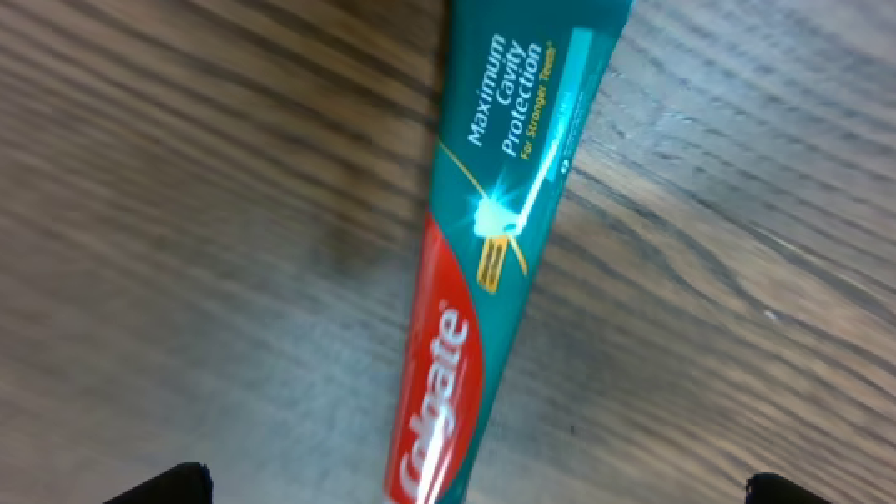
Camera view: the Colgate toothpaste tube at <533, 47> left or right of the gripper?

Right.

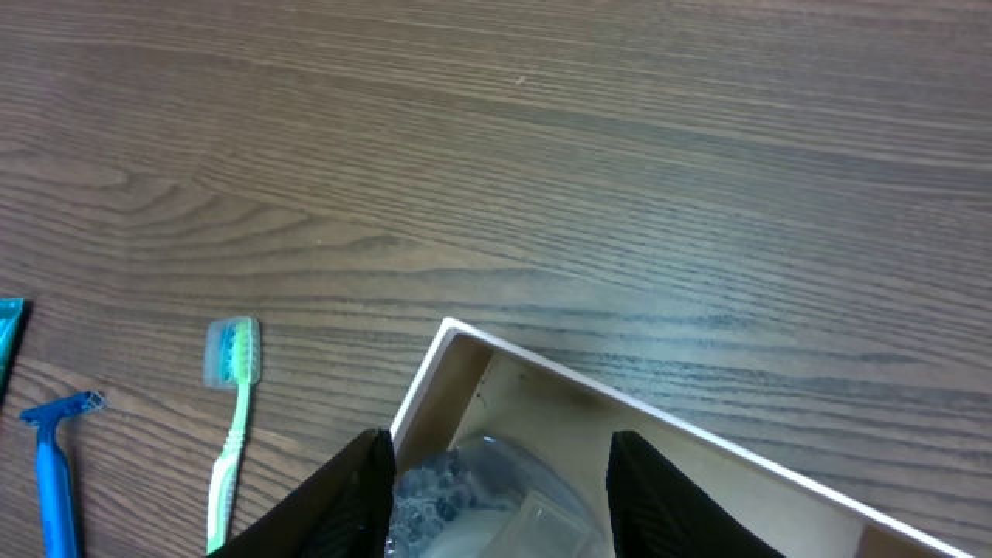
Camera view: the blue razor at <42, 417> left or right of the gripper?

Left.

